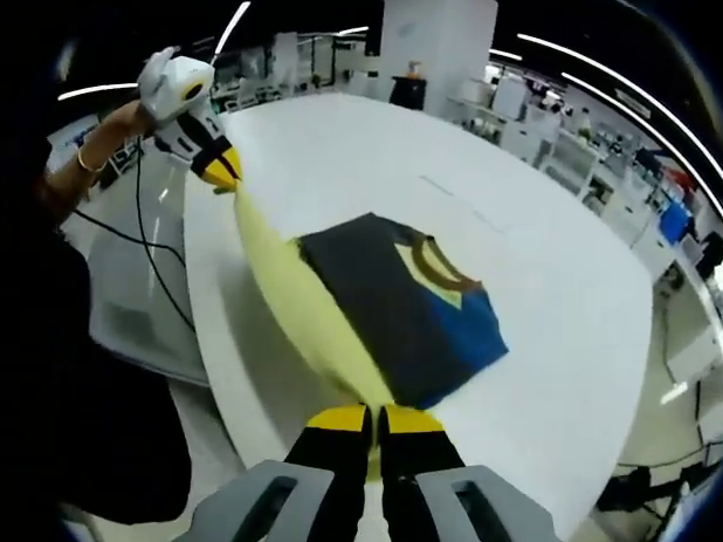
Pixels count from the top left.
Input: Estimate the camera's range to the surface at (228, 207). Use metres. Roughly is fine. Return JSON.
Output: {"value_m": 0.48}
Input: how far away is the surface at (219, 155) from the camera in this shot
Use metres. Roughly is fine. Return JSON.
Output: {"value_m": 0.23}
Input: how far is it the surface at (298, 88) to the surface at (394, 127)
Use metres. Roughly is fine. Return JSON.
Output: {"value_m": 5.47}
